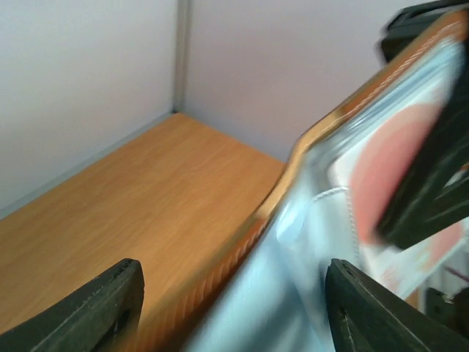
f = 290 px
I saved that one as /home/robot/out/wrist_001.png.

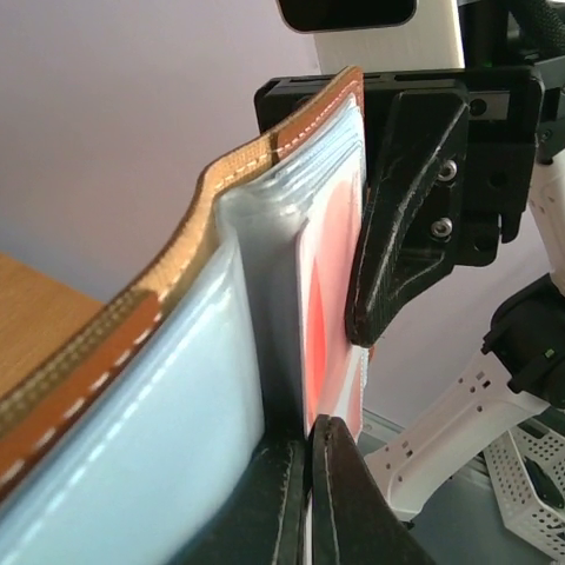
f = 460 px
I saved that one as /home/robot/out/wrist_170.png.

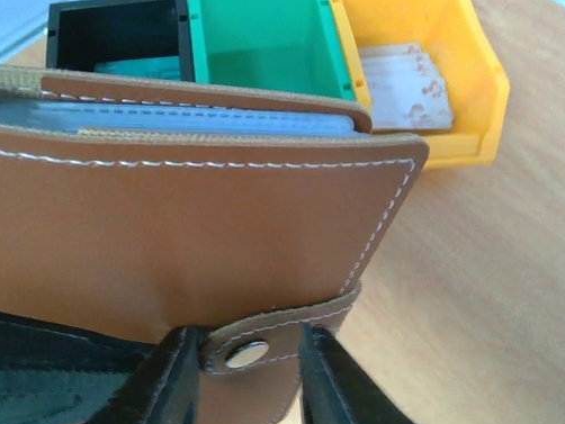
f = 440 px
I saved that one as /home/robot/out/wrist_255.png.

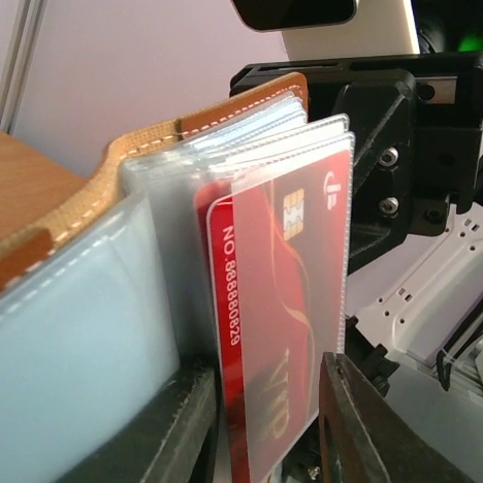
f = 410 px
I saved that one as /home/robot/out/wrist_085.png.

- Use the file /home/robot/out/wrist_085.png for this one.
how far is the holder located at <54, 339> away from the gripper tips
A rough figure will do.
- 2 inches
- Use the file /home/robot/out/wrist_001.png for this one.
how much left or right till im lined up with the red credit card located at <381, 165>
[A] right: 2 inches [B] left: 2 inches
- [A]
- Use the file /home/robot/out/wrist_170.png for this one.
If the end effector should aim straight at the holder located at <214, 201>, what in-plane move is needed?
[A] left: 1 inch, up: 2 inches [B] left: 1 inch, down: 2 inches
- [A]
